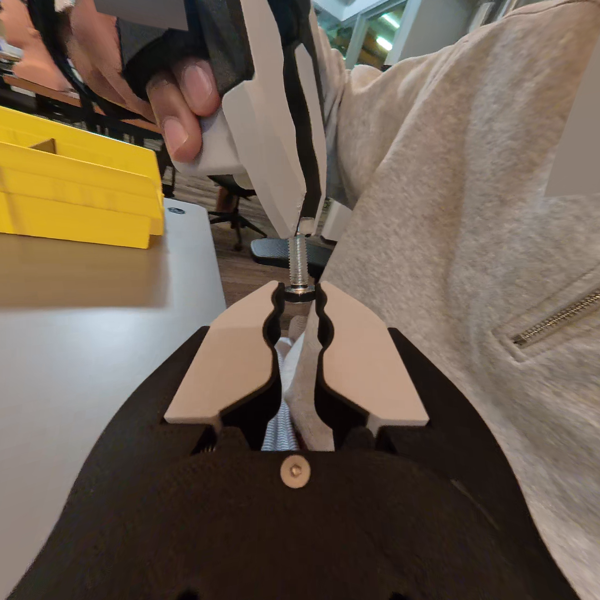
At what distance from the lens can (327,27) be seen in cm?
374.6

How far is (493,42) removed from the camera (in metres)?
0.200

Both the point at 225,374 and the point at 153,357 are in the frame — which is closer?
the point at 225,374

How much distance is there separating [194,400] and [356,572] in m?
0.049

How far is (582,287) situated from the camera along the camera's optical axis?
5.46 inches

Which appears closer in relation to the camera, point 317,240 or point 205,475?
point 205,475

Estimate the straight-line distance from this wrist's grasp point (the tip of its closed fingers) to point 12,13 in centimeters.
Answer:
185.5

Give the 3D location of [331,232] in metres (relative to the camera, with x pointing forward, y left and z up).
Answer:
(3.029, -0.382, 0.818)

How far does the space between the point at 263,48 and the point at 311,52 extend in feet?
0.217

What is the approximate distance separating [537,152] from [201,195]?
3617 millimetres

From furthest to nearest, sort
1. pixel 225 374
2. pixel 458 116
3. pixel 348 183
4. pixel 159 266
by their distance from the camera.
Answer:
pixel 159 266, pixel 348 183, pixel 458 116, pixel 225 374

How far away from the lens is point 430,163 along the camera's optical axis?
0.228m

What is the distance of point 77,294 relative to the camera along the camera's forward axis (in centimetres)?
25.5

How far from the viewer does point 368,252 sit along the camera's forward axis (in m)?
0.245

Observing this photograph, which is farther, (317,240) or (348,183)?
(317,240)

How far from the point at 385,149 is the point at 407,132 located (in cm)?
4.0

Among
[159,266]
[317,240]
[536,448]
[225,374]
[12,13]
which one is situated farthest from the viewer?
[317,240]

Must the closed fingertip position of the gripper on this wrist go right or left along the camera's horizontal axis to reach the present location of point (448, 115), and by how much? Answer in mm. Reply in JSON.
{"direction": "right", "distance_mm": 131}

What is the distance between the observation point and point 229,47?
0.255ft

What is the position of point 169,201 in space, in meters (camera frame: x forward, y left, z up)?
(0.566, 0.293, 0.221)

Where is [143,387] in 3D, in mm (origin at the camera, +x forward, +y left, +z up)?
(71, 44, -25)

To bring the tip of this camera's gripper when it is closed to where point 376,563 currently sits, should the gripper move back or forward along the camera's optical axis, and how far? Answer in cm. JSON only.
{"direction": "back", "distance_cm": 10.5}

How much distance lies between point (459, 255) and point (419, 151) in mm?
107

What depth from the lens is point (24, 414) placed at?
0.159 metres

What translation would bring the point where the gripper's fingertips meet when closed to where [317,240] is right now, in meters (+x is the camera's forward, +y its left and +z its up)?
(3.315, -0.244, 0.813)

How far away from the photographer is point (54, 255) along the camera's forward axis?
0.961ft

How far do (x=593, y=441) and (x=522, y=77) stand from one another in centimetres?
23.8
